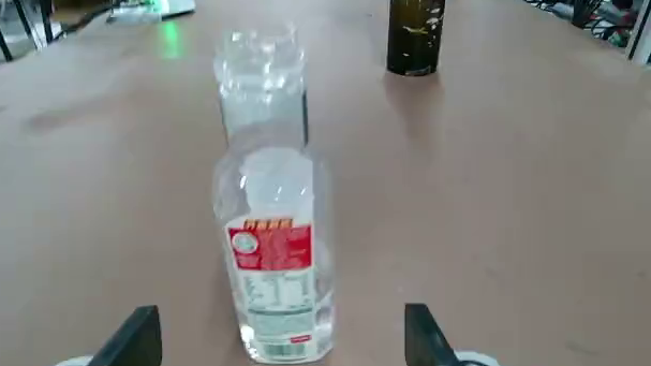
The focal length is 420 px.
> Is the red-printed label seen at (268, 245) to your left, gripper-wise?
(A) No (B) Yes
(B)
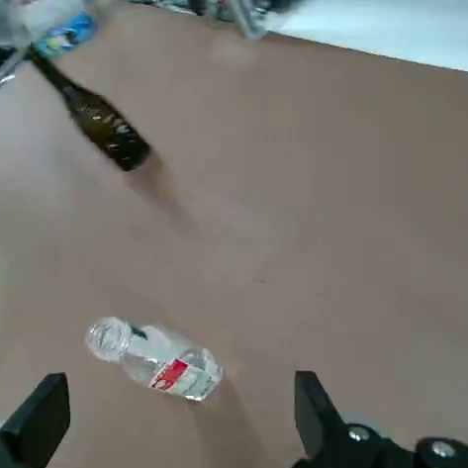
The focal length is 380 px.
> Is the red-printed label to your left, gripper-wise?
(A) Yes (B) No
(A)
